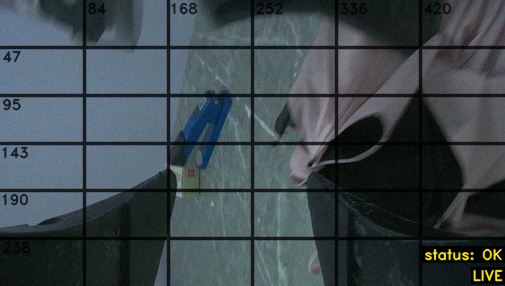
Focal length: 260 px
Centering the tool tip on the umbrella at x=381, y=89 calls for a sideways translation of 75 mm to the right.
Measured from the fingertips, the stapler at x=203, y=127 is 254 mm away.
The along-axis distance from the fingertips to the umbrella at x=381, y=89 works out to 29 mm.
